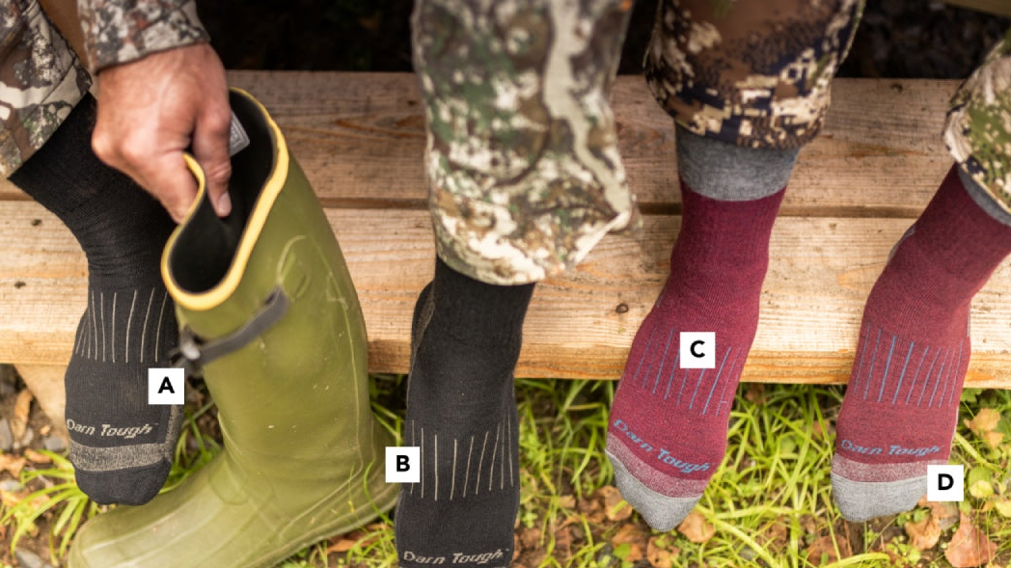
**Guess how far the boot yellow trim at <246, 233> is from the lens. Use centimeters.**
76.6

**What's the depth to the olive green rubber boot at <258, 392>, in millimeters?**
842

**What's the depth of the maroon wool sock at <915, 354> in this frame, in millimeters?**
946

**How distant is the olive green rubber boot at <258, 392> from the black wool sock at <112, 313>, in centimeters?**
20.3

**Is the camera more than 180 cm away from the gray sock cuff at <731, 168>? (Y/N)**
N

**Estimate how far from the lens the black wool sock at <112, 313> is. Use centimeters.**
95.4

